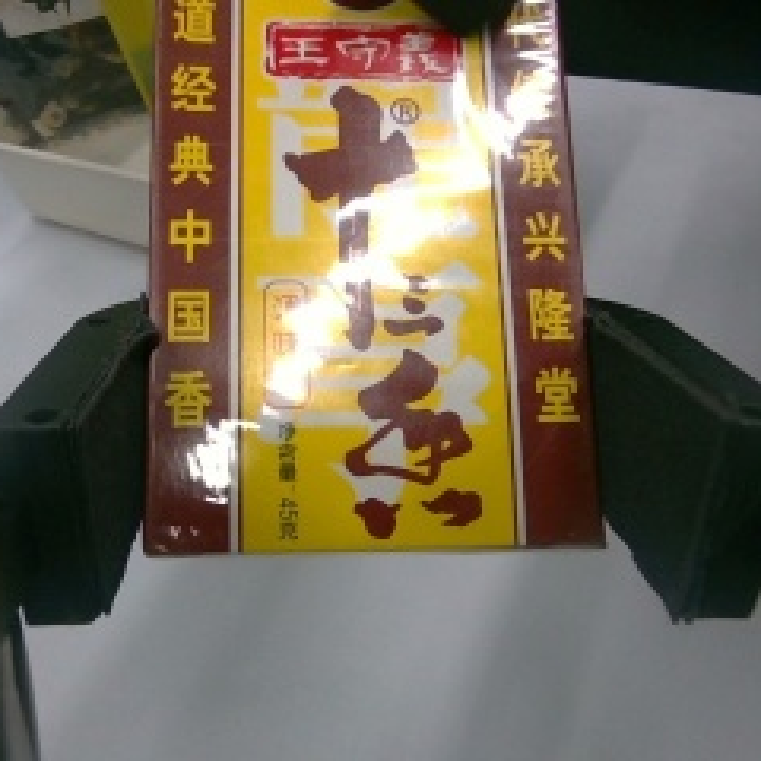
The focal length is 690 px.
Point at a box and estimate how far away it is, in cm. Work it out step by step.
Location: (369, 416)
Edge pixels: (150, 277), (581, 277)
Apparent size = 581 - 150 = 431 px
Actual size ≈ 5.5 cm
Depth = focal length * actual size / apparent size = 690 * 5.5 / 431 = 8.8 cm
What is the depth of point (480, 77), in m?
0.095
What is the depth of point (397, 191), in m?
0.091
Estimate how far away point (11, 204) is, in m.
0.366
